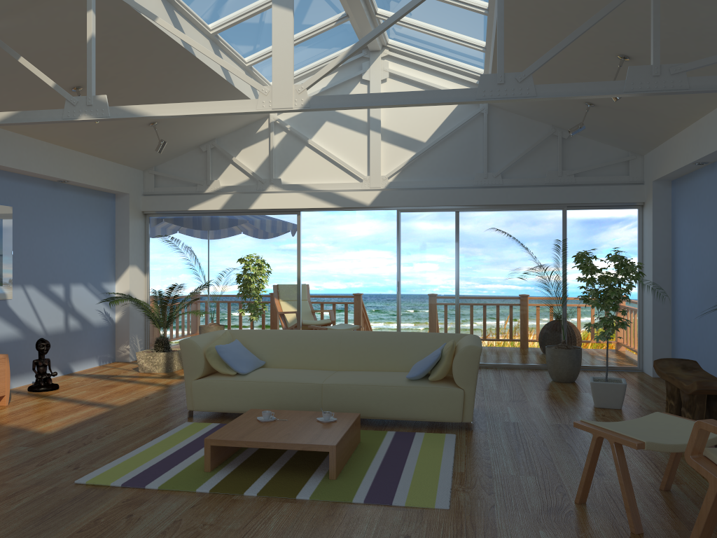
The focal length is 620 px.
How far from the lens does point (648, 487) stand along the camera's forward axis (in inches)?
136

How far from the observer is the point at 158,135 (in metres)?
7.47

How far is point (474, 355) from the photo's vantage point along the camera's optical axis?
464 cm

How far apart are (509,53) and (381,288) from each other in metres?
9.19

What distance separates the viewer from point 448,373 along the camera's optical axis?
5.26 meters

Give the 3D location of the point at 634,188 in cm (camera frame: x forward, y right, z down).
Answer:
(729, 324, -95)

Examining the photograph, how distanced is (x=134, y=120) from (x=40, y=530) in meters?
4.96

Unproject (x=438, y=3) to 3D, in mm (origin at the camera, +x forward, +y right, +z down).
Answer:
(6013, 776, -2573)

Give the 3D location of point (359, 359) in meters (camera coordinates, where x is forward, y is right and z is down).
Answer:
(5.41, 0.01, 0.78)

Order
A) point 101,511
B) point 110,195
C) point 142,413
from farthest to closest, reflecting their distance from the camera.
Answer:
1. point 110,195
2. point 142,413
3. point 101,511

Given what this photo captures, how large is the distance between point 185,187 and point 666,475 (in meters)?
6.75

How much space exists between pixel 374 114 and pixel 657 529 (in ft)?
19.8

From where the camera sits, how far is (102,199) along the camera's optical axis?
7.87m

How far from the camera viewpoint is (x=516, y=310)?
7.60 m

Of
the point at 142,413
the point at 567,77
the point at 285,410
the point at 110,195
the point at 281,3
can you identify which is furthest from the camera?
the point at 110,195

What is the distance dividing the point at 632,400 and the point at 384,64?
16.0 ft

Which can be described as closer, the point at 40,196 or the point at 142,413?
the point at 142,413

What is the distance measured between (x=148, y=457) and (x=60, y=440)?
2.90 ft

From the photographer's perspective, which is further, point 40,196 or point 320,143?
point 320,143

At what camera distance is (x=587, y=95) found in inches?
143

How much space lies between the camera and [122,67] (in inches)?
222

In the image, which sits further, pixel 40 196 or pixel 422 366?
pixel 40 196

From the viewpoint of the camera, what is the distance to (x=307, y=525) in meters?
2.94
